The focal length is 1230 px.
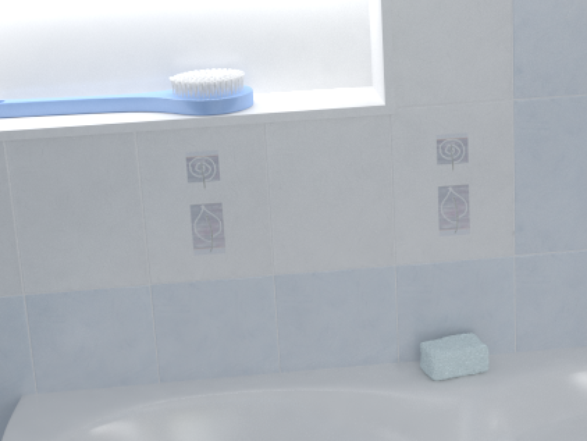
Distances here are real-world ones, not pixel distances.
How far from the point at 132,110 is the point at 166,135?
12 centimetres

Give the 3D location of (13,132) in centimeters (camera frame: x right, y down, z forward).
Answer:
(-55, -17, 242)

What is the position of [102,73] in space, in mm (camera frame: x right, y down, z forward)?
(-400, -309, 2597)

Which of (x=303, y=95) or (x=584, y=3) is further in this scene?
(x=303, y=95)

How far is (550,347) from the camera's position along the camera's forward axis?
2.64m

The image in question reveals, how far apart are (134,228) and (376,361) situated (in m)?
0.58

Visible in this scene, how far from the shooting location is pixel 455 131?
249 cm

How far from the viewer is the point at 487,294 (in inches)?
102

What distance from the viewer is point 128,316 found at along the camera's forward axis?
8.38ft

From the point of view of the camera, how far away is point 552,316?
8.59 ft

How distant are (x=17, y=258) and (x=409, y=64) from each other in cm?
88

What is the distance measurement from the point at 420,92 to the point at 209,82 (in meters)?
0.42

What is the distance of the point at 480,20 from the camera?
242 centimetres

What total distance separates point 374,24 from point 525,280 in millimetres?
623

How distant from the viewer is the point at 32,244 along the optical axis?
2.50 meters

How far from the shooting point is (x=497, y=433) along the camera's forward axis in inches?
96.0

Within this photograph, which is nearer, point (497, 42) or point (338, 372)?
point (497, 42)

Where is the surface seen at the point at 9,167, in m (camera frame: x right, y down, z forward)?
(-0.56, -0.10, 2.45)

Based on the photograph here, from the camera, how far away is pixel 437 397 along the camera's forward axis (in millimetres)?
2481

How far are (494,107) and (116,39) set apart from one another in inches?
31.4
